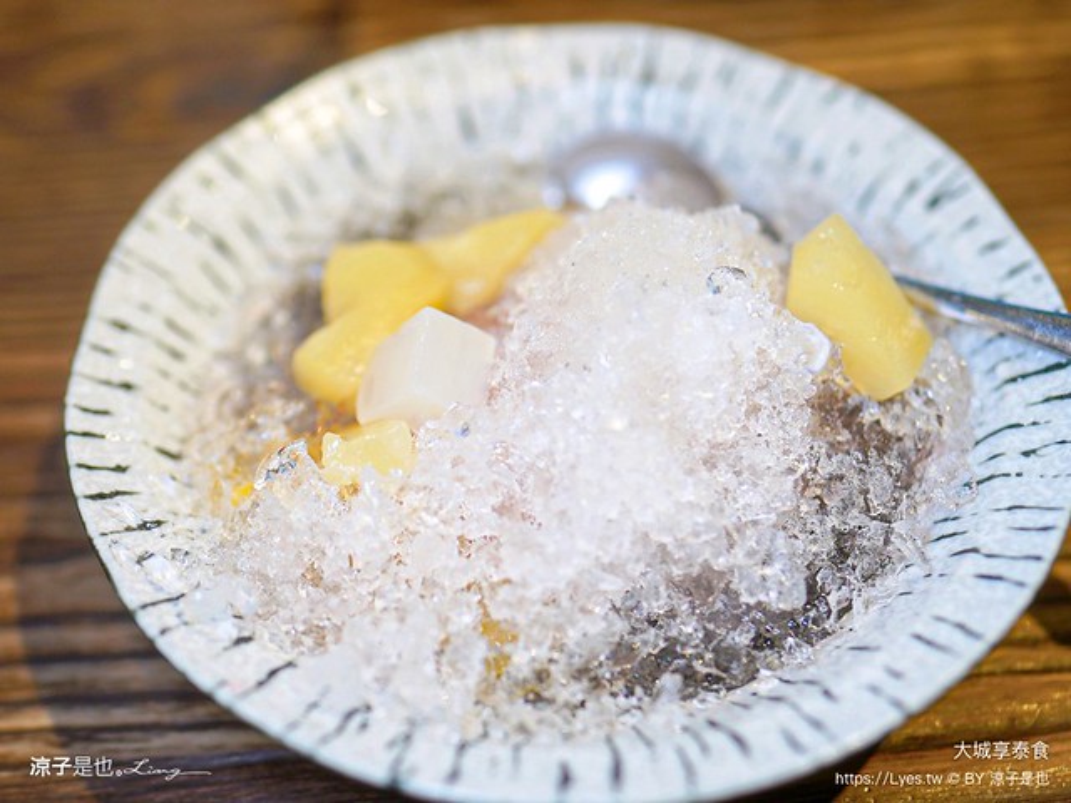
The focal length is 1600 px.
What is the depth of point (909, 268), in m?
0.307
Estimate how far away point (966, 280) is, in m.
0.297
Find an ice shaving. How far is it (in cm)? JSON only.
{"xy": [584, 464], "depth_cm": 24.9}
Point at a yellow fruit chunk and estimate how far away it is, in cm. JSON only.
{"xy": [857, 308], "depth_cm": 27.5}
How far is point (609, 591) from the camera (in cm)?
24.9
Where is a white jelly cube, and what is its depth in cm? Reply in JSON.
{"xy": [425, 370], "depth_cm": 27.1}
